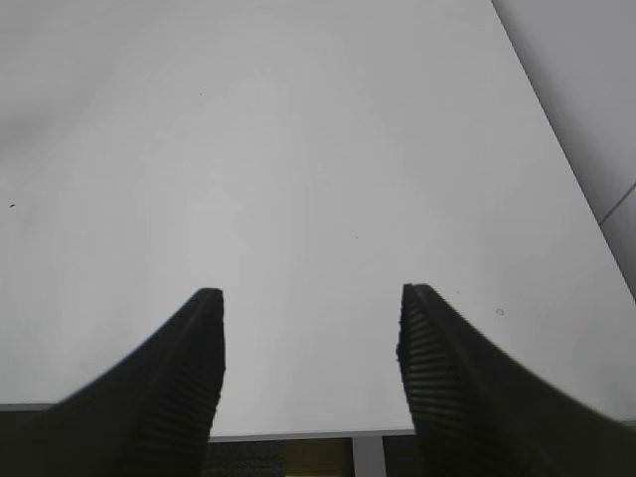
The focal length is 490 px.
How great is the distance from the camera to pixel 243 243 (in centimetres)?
39.8

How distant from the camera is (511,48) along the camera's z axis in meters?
0.587

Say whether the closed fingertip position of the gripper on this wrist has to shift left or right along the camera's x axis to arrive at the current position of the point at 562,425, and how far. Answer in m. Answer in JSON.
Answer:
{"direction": "right", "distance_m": 0.033}

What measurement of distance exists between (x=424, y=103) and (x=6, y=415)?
44.8cm

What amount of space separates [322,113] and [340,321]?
0.747ft

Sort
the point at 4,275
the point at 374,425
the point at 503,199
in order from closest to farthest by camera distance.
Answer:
the point at 374,425 → the point at 4,275 → the point at 503,199

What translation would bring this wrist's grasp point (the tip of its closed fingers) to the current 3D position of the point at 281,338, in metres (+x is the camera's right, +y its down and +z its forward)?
(-0.027, 0.060, 0.232)

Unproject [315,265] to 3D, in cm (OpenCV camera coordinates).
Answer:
(-0.4, 3.7, 39.1)

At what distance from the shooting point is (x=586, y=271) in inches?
16.13

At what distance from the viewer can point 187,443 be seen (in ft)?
0.293

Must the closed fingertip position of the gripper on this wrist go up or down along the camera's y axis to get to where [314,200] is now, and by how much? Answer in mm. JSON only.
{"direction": "up", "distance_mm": 43}

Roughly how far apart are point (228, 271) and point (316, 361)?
3.87 inches

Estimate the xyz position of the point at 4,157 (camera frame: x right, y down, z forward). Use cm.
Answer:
(-27.5, -5.5, 42.8)

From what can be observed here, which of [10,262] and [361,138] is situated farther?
[361,138]

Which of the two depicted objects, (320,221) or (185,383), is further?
(320,221)

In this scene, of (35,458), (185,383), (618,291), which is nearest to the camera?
(35,458)

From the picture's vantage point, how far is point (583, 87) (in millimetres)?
505

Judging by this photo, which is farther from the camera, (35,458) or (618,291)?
(618,291)

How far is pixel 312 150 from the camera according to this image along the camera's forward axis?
0.465m

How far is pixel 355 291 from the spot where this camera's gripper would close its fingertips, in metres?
0.262

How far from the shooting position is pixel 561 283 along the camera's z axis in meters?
0.401

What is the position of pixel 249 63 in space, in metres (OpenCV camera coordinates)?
(-0.077, -0.172, 0.534)

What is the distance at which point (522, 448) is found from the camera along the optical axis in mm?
60

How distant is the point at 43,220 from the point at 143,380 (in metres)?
0.372

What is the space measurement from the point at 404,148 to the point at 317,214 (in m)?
0.121

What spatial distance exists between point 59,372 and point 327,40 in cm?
43.4

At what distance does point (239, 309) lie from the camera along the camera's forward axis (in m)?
0.363
